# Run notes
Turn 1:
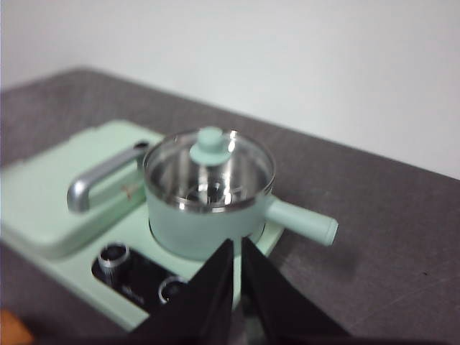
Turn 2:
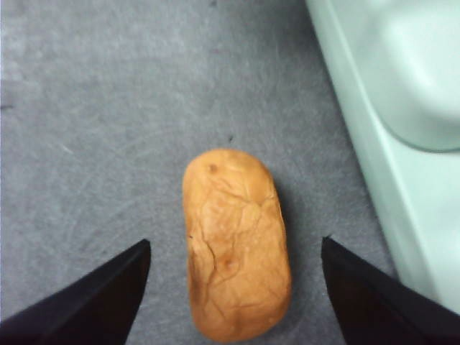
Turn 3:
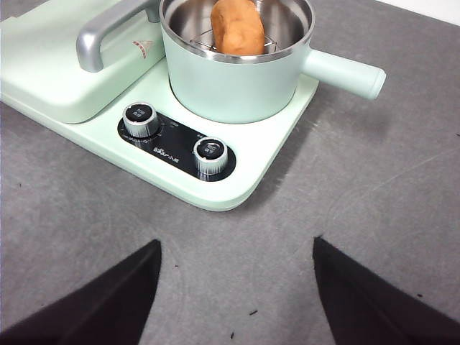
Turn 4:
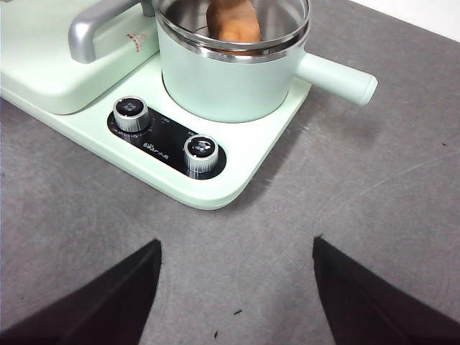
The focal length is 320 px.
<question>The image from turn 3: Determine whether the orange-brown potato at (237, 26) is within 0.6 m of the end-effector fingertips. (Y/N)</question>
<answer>Y.</answer>
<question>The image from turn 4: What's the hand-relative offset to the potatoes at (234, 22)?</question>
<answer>The hand-frame displacement from the fingertips to the potatoes at (234, 22) is 0.002 m left, 0.093 m up and 0.251 m forward.</answer>
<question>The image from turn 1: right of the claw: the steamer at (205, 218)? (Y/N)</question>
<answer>N.</answer>
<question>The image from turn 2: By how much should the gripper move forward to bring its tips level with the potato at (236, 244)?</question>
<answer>The along-axis distance from the fingertips to the potato at (236, 244) works out to 0.018 m.</answer>
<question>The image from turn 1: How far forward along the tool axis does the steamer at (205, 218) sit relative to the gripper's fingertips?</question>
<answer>For the fingertips to be even with the steamer at (205, 218), the arm must advance 0.192 m.</answer>
